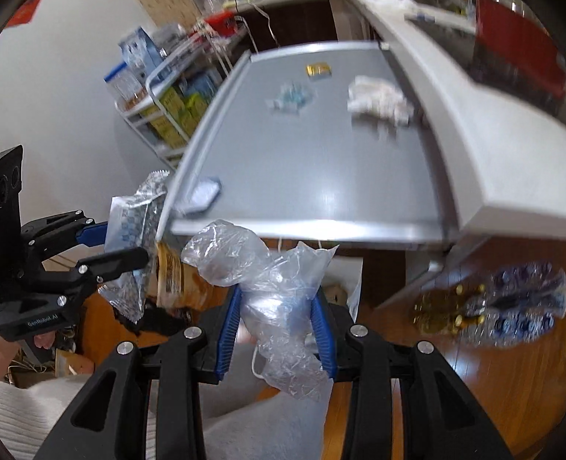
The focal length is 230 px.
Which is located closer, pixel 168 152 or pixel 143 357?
pixel 143 357

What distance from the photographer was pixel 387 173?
0.843 ft

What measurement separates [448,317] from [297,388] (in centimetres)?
73.7

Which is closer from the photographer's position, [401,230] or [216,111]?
[401,230]

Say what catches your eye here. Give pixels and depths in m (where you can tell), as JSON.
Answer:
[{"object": "white counter", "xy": [490, 142]}, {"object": "wrapper", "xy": [135, 223], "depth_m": 0.140}, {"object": "red pot", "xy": [519, 49]}, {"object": "crumpled clear plastic bag", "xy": [272, 282]}]

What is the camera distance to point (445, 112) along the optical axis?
138 millimetres

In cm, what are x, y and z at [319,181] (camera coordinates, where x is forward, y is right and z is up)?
(27.8, 4.5, 6.0)

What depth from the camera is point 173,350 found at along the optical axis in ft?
0.20

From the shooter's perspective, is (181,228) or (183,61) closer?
(181,228)

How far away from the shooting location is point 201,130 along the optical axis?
0.37m

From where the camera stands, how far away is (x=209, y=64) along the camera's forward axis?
0.79 m

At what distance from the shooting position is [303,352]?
109mm

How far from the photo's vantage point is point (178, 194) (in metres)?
0.32

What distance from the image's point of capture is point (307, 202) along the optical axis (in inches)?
10.60

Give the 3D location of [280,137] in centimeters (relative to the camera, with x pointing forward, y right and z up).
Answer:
(33.1, -0.2, 14.3)

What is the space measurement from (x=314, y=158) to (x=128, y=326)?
968mm

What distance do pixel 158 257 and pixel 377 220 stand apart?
828 millimetres

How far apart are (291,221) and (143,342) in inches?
50.03
